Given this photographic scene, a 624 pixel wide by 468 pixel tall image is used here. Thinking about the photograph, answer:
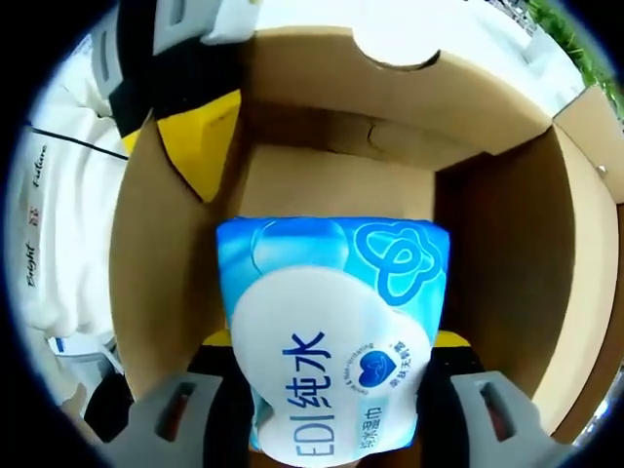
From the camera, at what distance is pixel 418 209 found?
0.124 meters

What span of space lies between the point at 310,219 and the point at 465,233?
3.81 inches

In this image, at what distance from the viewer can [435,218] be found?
0.404 ft

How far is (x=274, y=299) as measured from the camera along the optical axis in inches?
2.41

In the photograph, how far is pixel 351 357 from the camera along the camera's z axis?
6.0 cm

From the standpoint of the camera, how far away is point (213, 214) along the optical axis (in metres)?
0.095

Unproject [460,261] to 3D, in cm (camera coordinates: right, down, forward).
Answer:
(8.2, 1.5, 10.9)

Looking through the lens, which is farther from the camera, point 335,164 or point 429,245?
point 335,164

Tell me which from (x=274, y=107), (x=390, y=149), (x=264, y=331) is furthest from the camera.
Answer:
(x=390, y=149)

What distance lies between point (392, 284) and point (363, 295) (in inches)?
0.56

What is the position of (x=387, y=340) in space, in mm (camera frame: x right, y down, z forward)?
(20, 35, 62)

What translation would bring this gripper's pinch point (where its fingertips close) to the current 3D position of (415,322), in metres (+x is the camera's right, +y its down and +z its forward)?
(0.021, -0.024, -0.061)

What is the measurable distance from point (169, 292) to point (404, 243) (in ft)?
0.324

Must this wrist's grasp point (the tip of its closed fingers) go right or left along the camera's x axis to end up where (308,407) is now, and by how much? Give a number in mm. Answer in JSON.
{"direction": "left", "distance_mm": 19}

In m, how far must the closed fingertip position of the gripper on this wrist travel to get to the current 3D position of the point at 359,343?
0.070

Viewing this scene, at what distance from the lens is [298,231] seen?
7.5 centimetres

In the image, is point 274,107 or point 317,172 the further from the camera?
point 317,172

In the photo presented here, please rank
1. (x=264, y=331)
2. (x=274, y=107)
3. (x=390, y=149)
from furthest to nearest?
(x=390, y=149), (x=274, y=107), (x=264, y=331)

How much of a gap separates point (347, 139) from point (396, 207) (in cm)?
5.1

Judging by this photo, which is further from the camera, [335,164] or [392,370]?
[335,164]

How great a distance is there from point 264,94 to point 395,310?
104 mm

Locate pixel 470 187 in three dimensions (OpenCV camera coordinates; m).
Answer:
(0.088, -0.031, 0.104)

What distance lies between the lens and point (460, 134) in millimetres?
72

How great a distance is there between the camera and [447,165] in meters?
0.108

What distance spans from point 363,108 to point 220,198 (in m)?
0.084

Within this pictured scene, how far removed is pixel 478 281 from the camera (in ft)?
0.297
